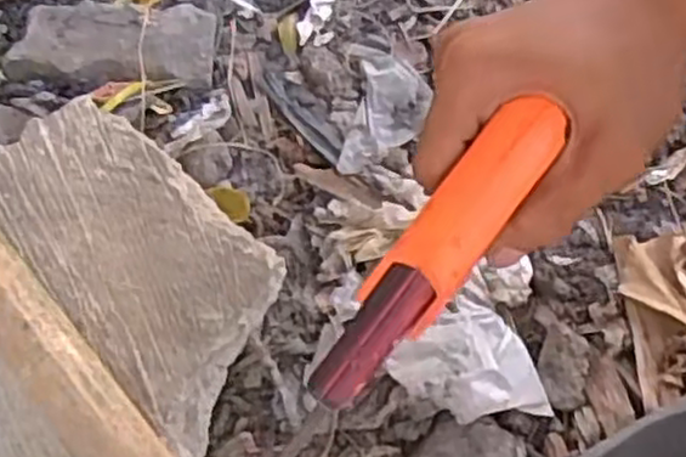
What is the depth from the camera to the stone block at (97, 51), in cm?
70.0
